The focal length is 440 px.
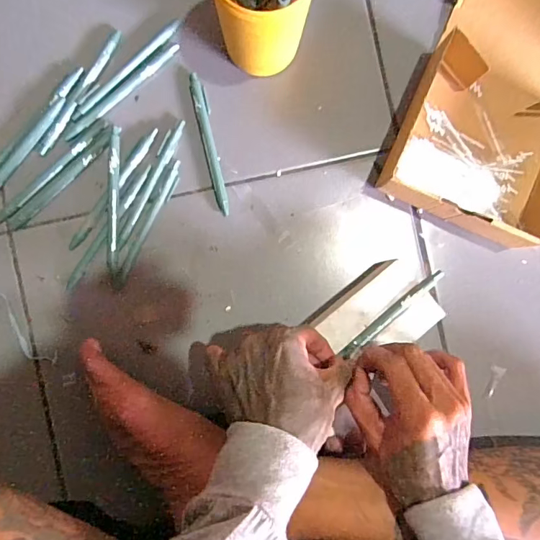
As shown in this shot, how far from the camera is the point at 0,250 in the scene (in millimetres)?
434

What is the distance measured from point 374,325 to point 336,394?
0.10m

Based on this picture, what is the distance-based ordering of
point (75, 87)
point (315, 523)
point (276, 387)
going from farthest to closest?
point (75, 87) → point (315, 523) → point (276, 387)

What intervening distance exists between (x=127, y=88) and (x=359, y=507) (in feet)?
1.46

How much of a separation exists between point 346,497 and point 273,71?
15.89 inches

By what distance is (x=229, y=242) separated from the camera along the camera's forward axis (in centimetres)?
44.6

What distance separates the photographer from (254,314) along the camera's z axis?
0.45 meters

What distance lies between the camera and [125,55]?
441 mm

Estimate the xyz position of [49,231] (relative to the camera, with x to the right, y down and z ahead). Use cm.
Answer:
(-21.8, -3.8, 43.5)

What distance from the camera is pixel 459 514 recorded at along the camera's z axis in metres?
0.32

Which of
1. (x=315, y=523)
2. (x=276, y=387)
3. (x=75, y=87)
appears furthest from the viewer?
(x=75, y=87)

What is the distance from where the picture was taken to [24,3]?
470mm

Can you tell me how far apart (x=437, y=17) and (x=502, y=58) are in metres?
0.08

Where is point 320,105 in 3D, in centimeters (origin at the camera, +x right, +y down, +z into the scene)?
(5.1, -16.9, 45.3)

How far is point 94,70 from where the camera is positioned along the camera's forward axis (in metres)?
0.44

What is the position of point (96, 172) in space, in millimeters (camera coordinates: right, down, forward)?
(-171, -96, 435)

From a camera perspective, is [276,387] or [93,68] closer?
[276,387]

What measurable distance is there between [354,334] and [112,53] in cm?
36.3

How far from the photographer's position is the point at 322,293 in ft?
1.49

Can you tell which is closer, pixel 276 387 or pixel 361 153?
pixel 276 387

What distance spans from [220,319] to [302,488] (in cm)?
19.9

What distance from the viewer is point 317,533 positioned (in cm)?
36.2

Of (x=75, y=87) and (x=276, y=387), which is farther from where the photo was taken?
(x=75, y=87)
